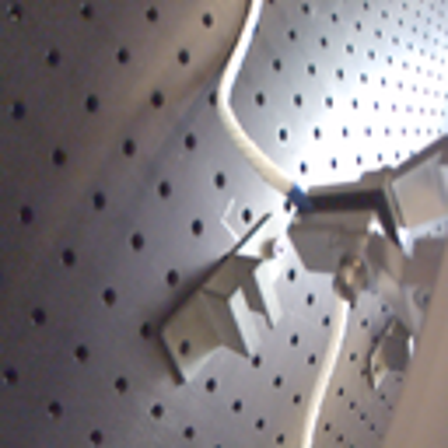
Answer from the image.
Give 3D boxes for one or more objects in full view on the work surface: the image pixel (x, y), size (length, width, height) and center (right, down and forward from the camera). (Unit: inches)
1. grey metal bracket: [218, 313], [3.9, 1.2, 1.2], [0.5, 1.1, 8.0] in

